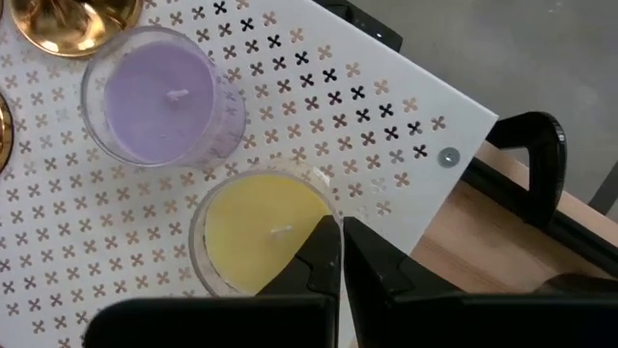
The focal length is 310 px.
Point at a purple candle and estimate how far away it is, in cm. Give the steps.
Location: (158, 97)
Endpoints: (110, 153), (211, 60)
Apparent size = sqrt((211 - 110)^2 + (153 - 60)^2) = 137 px
Real size: about 5.2 cm
Distance = focal length * real size / apparent size = 310 * 5.2 / 137 = 11.8 cm
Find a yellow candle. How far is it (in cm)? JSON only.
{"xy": [252, 232], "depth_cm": 11.1}
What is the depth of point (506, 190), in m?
0.283
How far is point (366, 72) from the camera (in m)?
0.150
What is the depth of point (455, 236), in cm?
30.1
